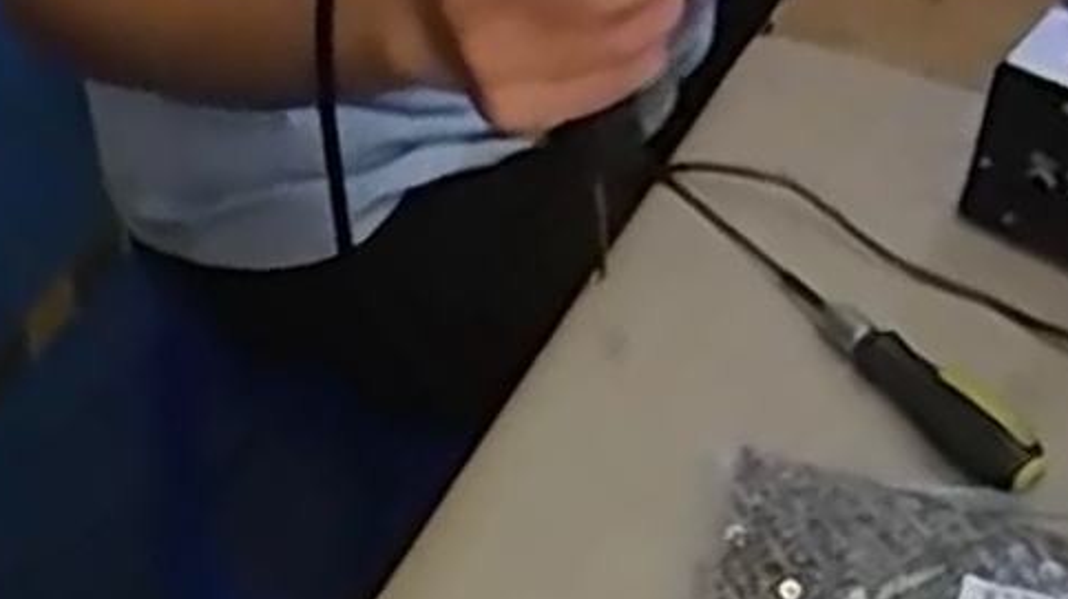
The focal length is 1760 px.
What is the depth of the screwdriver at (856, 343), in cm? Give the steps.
Opposite edges: (659, 180), (1041, 478)
True span across the line of sight ≈ 17.9 cm
Span in pixels = √((1041 − 659)² + (478 − 180)²) = 484 px
Depth = focal length × true span ÷ span in pixels = 1760 × 17.9 ÷ 484 = 65.1 cm
